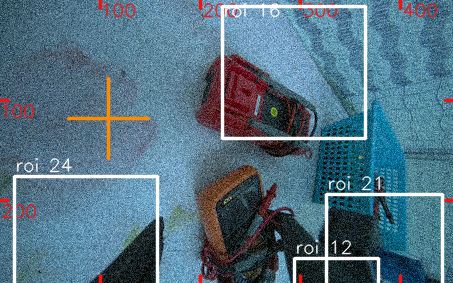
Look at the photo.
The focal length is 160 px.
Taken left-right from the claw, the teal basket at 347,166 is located 24 centimetres to the right.
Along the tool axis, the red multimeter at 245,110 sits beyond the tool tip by 12 centimetres.
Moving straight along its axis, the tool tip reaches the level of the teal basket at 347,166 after 19 centimetres.
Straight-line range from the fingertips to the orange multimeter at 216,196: 6 centimetres.
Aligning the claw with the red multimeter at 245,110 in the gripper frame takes 2 centimetres to the right and 3 centimetres up.
